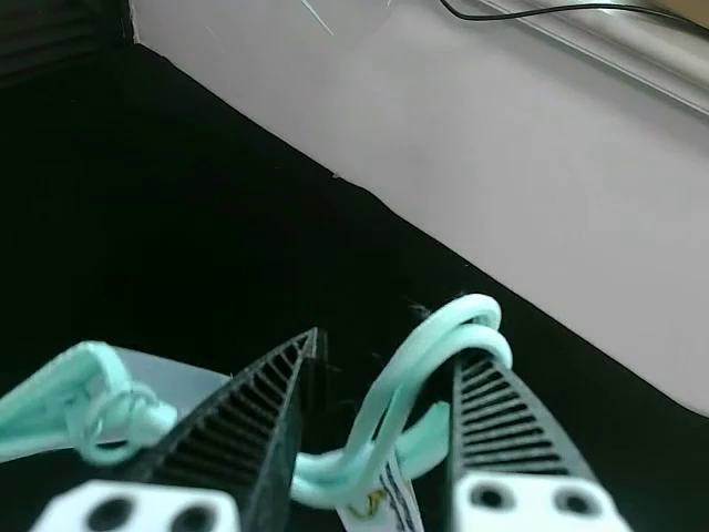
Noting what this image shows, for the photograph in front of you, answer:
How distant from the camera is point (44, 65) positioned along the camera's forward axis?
0.62 m

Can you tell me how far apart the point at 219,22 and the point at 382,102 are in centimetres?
22.8

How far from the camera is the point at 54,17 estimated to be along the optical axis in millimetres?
599

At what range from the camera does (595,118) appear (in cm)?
38.0

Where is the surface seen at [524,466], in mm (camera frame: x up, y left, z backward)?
(-35, -29, -85)

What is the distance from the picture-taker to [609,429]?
0.45m

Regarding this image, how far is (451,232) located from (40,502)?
0.43 meters

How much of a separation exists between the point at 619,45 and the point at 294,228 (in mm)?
339

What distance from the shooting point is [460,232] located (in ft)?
1.78

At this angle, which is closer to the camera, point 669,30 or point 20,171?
point 669,30

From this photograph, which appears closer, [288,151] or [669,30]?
[669,30]

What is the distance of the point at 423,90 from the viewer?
1.512 feet

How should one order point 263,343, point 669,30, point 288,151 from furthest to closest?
1. point 288,151
2. point 263,343
3. point 669,30

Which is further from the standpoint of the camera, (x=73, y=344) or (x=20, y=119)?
(x=20, y=119)

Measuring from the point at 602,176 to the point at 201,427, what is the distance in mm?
399

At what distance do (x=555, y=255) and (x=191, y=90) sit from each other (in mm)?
514

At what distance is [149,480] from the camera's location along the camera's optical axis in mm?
83

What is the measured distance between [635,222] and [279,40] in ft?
1.27

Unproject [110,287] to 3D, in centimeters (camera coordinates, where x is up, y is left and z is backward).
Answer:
(-2.5, 22.2, -46.4)

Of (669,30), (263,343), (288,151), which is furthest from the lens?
(288,151)

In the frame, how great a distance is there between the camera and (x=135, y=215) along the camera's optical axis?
0.53 m

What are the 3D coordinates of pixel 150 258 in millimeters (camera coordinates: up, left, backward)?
(1, 197, -493)

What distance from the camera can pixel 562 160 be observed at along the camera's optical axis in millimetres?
418
